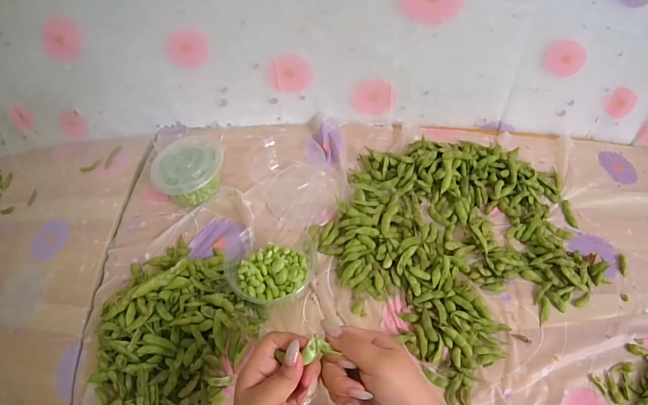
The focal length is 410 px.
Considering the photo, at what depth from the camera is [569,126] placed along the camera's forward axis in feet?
2.246

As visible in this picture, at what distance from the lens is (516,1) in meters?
0.511

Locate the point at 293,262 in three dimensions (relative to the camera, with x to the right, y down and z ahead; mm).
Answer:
(-39, 76, 515)

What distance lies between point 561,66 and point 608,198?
0.248 meters

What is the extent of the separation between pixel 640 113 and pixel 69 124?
3.932ft

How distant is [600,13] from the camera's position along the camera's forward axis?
48.8cm

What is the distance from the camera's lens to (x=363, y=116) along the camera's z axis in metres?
0.719

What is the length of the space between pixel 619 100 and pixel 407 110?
0.424 metres

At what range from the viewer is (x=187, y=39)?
0.607 meters

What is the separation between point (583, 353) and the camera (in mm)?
431

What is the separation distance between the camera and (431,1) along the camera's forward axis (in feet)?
1.747

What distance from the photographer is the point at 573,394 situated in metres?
0.399

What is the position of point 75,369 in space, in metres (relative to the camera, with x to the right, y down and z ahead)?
(-0.365, 0.223, 0.468)

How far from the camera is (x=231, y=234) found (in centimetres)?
59.1

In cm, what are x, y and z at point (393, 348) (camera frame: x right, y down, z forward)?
(5.5, 11.7, 31.1)

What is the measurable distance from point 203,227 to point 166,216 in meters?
0.071

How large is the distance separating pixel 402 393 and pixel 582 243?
425 mm
